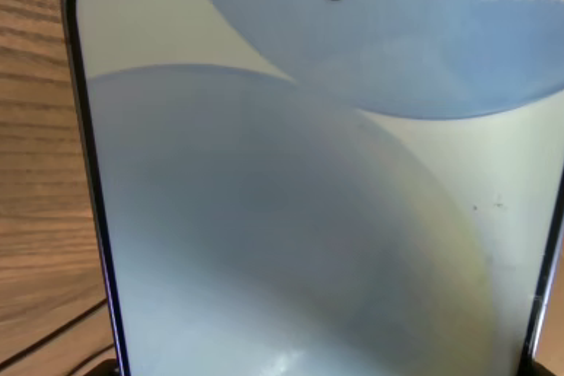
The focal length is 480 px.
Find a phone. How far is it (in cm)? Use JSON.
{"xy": [333, 105], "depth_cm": 6.6}
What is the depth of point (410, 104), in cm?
6.6
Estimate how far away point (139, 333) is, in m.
0.082
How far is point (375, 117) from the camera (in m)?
0.067
